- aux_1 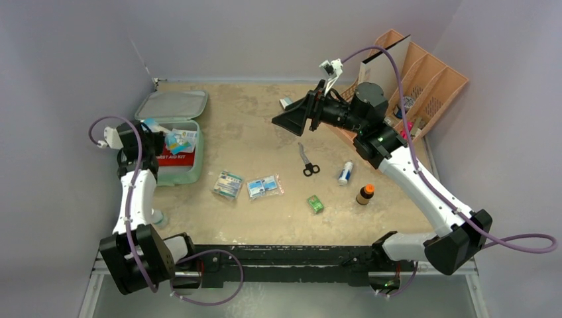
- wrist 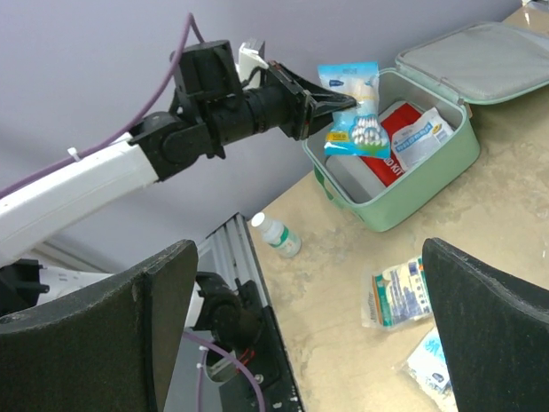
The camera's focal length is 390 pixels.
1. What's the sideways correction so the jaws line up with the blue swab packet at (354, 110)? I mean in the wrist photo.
right by 2.3 inches
